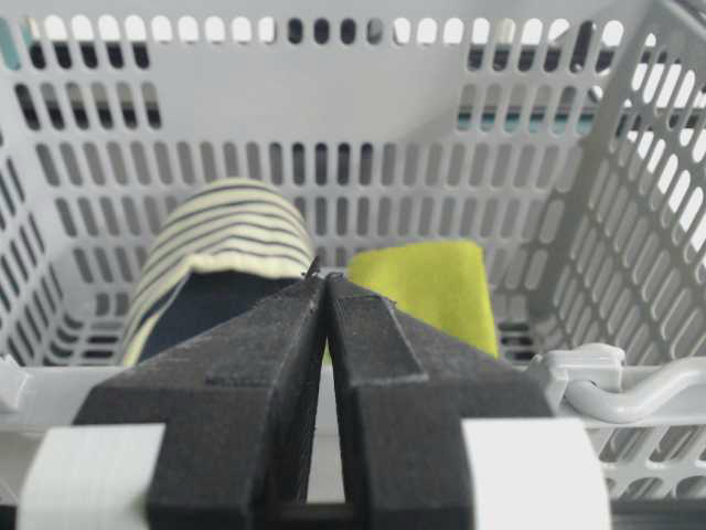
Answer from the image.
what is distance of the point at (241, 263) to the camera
38.4 cm
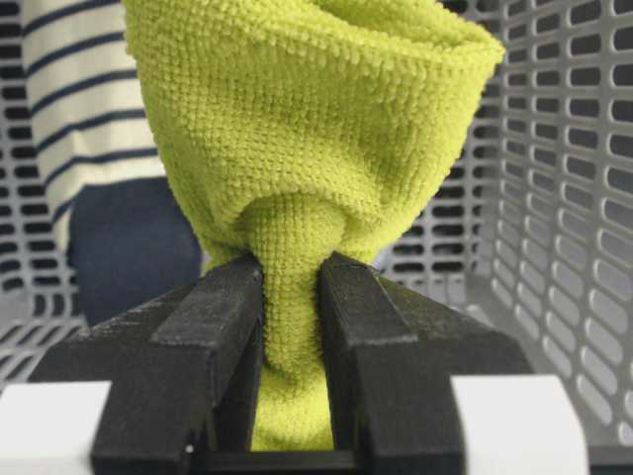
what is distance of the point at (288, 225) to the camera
13.2 cm
